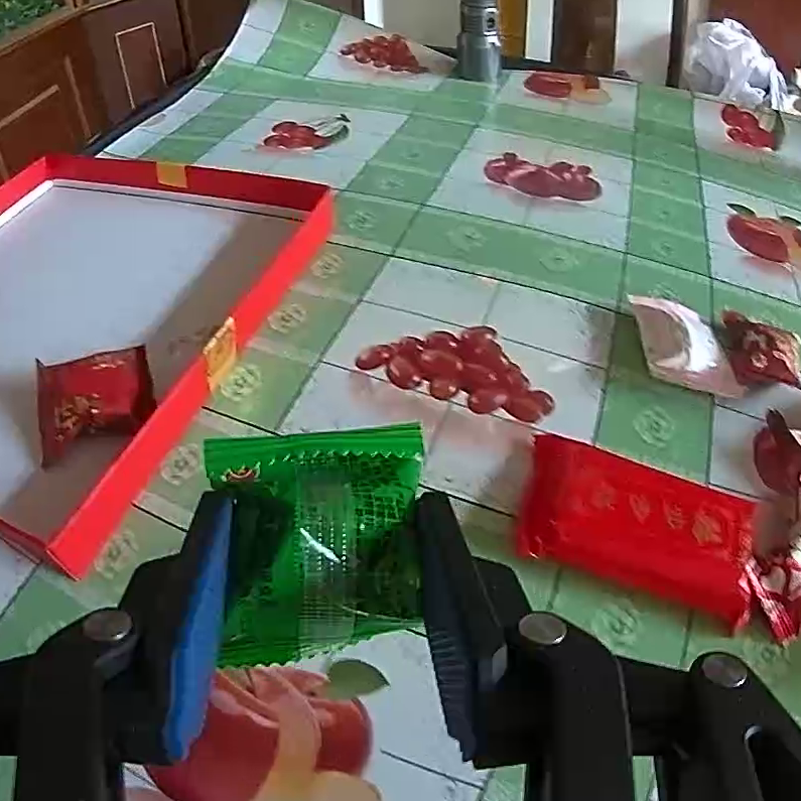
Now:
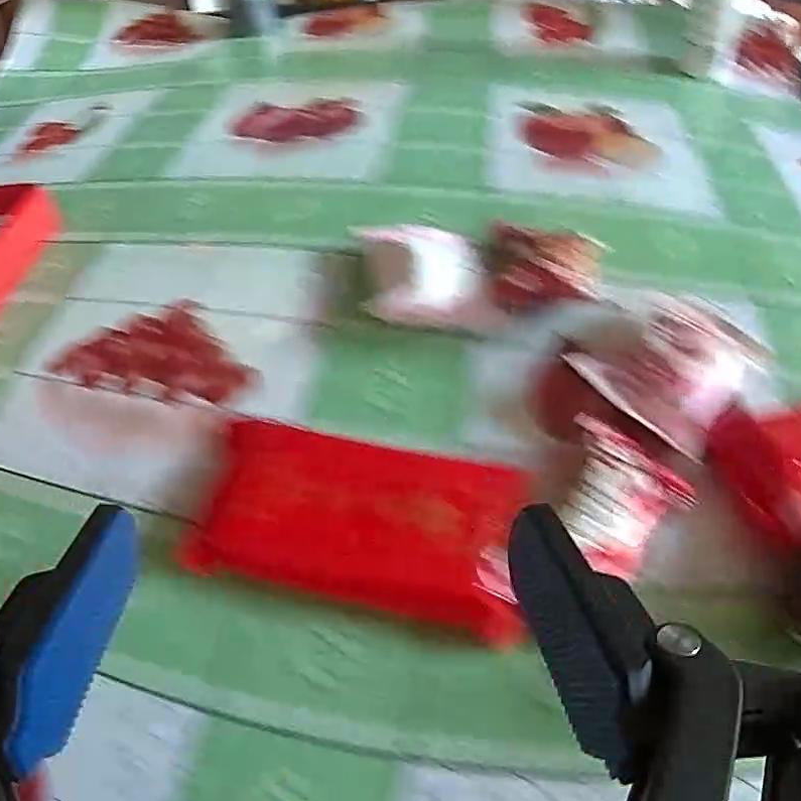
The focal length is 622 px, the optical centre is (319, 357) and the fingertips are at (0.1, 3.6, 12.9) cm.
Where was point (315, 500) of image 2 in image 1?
[619, 508]
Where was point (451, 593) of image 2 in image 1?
[722, 590]
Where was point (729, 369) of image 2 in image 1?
out of view
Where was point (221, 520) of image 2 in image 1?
[542, 516]
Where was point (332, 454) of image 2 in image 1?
[630, 475]
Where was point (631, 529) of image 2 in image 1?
out of view
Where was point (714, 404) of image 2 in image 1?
out of view
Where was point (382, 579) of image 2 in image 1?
[674, 574]
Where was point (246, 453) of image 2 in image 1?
[561, 465]
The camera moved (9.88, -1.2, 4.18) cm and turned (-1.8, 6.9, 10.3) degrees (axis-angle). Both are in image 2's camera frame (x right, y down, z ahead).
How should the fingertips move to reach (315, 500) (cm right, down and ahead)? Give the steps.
Match in image 1: (619, 508)
Lens distortion: too large to triangulate
Estimated depth: about 18.5 cm
Right of the camera = (x - centre x) * depth / focal length = (315 - 319) * 18.5 / 622 = -0.1 cm
Down from the camera = (y - centre y) * depth / focal length = (500 - 357) * 18.5 / 622 = 4.3 cm
Offset = (right, down, depth) - fingertips = (-0.1, 4.3, 18.5) - (0.1, 3.6, 12.9) = (-0.2, 0.7, 5.6) cm
Is that point where the fingertips would close? no
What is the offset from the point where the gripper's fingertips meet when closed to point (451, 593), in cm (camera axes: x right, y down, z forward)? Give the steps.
Match in image 1: (722, 590)
Lens distortion: too large to triangulate
Estimated depth: about 15.9 cm
Right of the camera: about 3.6 cm
Down from the camera: about 6.5 cm
Offset = (right, down, depth) - fingertips = (3.6, 6.5, 15.9) - (0.1, 3.6, 12.9) = (3.5, 2.9, 3.0) cm
Is that point where the fingertips would close? no
